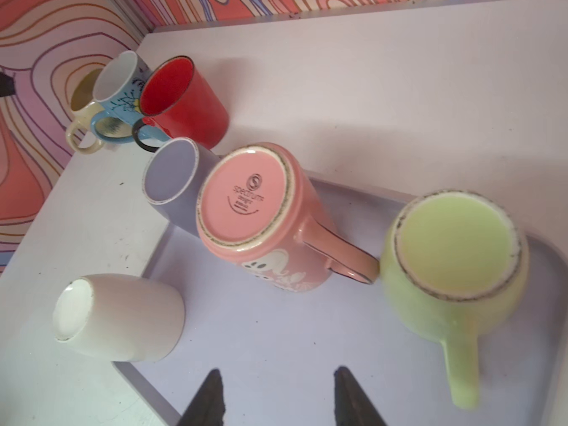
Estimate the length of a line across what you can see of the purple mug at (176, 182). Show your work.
True span ≈ 8.0 cm
Opposite edges: (167, 218), (189, 139)
Apparent span = √((189 - 167)² + (218 - 139)²) = 82 px
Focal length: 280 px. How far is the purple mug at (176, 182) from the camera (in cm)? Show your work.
Distance = focal length × true span / apparent span = 280 × 8.0 / 82 = 27.3 cm
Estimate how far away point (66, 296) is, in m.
0.26
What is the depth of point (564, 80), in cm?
24.5
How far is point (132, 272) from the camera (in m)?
0.39
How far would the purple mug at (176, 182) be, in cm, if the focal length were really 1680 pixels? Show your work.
Distance = focal length × true span / apparent span = 1680 × 8.0 / 82 = 163.9 cm
